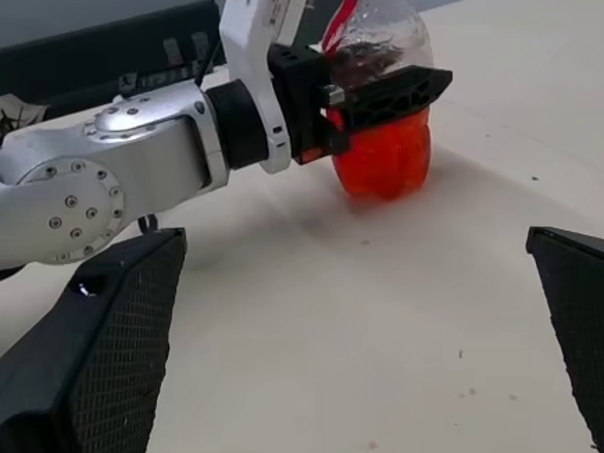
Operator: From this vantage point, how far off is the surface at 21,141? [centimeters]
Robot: 25.9 cm
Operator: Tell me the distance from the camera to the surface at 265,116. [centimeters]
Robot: 29.6 cm
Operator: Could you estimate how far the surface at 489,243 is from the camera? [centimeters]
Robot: 30.9 cm
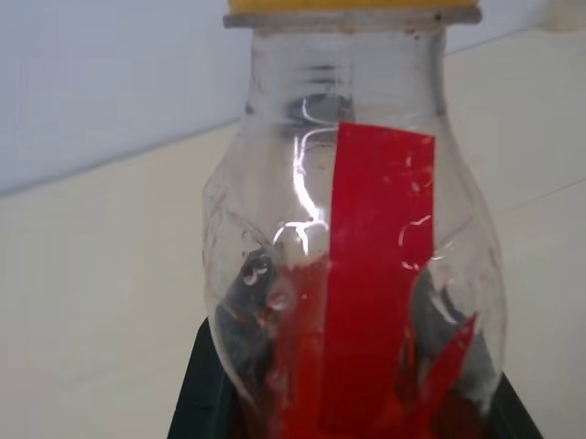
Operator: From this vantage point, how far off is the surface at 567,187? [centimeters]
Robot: 27.8 cm
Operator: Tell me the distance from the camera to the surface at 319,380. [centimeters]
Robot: 5.9 cm
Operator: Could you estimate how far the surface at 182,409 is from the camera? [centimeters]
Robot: 6.0 cm
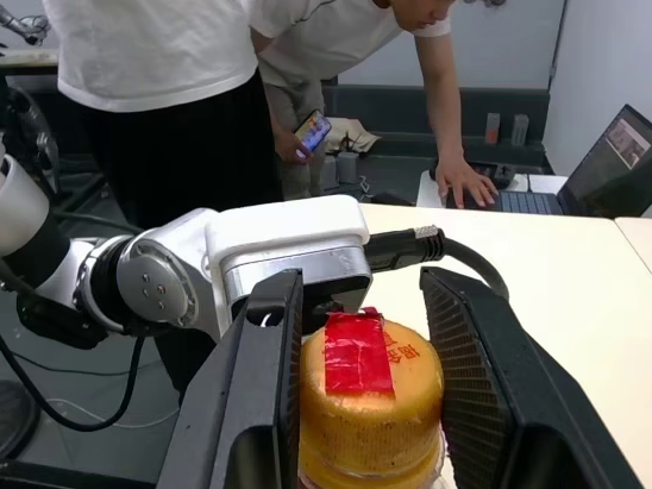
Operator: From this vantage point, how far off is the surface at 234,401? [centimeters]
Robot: 6.3 cm
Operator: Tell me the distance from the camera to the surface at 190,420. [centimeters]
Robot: 6.2 cm
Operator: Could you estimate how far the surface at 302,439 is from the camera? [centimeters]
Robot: 8.9 cm
